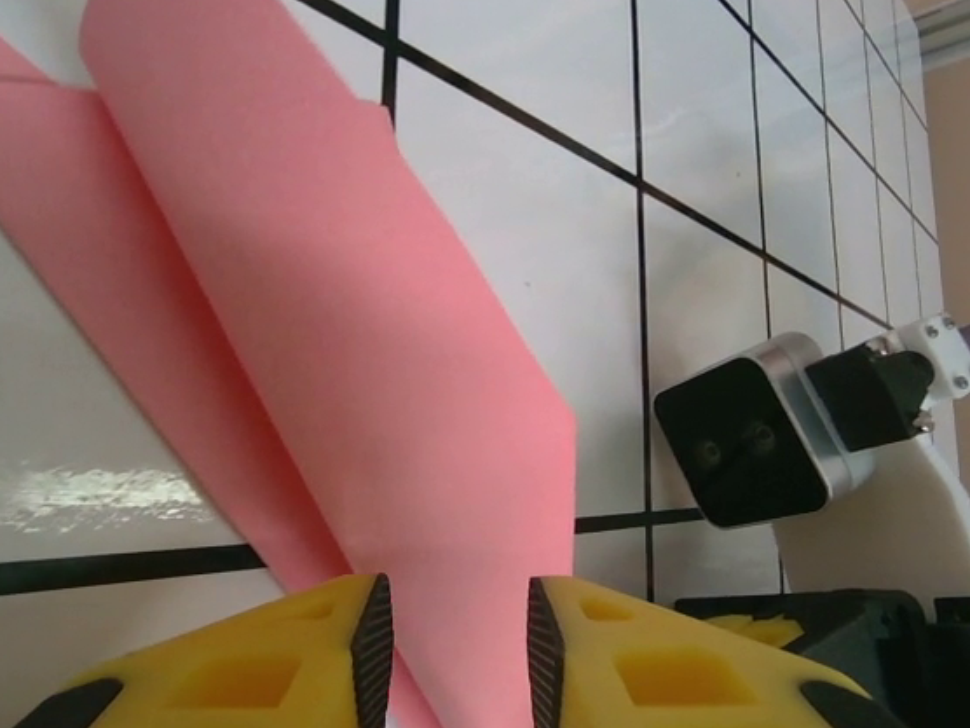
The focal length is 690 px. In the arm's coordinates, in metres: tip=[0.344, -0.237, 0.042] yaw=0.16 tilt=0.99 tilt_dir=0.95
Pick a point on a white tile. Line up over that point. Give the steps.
White tile: at (525, 11)
Going straight down, the gripper lands at: (315, 581)
Error right in the image ≈ 0.056 m
Error up in the image ≈ 0.135 m
Image right, in the arm's axes = (cos(yaw), sin(yaw)) = (cos(0.16), sin(0.16)) = (0.987, 0.159)
Image up, in the arm's axes = (-sin(yaw), cos(yaw)) = (-0.159, 0.987)
Move = error right * image right + error up * image up = 0.056 * (0.987, 0.159) + 0.135 * (-0.159, 0.987) = (0.034, 0.142) m
Target = tip + move = (0.344, -0.237) + (0.034, 0.142) = (0.378, -0.095) m
Length of the move = sqrt(0.034^2 + 0.142^2) = 0.146 m
Lined up to begin with (within 0.02 m)? 0.146 >= 0.02, so no
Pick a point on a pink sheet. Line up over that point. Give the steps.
Pink sheet: at (241, 241)
Going straight down, the gripper lands at: (315, 581)
Error right in the image ≈ -0.018 m
Error up in the image ≈ 0.054 m
Image right, in the arm's axes = (cos(yaw), sin(yaw)) = (cos(0.16), sin(0.16)) = (0.987, 0.159)
Image up, in the arm's axes = (-sin(yaw), cos(yaw)) = (-0.159, 0.987)
Move = error right * image right + error up * image up = -0.018 * (0.987, 0.159) + 0.054 * (-0.159, 0.987) = (-0.026, 0.050) m
Target = tip + move = (0.344, -0.237) + (-0.026, 0.050) = (0.318, -0.187) m
Length of the move = sqrt((-0.026)^2 + 0.050^2) = 0.056 m
Lined up to begin with (within 0.02 m)? 0.056 >= 0.02, so no
